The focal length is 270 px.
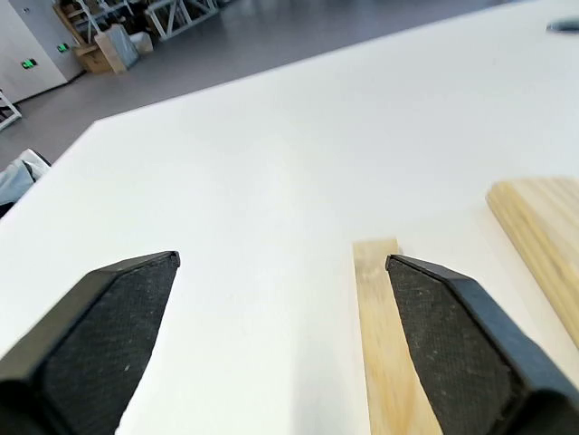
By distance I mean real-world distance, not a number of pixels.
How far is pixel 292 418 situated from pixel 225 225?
0.152 metres

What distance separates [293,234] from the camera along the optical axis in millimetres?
207

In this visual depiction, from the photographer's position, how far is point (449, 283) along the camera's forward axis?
6.7 cm

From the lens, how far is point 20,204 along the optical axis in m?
0.378

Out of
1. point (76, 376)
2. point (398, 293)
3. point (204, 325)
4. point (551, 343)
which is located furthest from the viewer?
point (204, 325)

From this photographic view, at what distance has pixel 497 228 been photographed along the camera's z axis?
166mm

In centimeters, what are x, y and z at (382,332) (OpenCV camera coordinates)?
(4.5, 4.5, 13.2)

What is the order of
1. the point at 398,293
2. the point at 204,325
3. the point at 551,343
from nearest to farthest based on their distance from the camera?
the point at 398,293 → the point at 551,343 → the point at 204,325

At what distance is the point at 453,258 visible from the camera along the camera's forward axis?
16.0cm

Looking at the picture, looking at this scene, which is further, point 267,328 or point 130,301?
point 267,328

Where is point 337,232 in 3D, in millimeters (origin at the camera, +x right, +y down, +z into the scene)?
(35, -4, 196)

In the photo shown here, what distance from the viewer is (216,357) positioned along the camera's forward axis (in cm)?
15.7

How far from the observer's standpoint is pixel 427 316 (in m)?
0.073

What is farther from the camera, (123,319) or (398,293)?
(398,293)

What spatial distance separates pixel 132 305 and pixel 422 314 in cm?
7.8

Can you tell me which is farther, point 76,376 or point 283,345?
point 283,345

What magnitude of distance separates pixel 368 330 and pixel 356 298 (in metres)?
0.026

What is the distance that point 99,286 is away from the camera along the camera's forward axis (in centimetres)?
6.4

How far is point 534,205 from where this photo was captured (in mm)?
151

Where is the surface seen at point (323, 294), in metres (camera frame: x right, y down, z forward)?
(0.021, 0.034, 0.167)

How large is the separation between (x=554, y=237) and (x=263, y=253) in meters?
0.164

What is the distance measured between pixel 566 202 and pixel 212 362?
21.4 centimetres

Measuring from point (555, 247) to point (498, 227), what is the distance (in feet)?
0.117
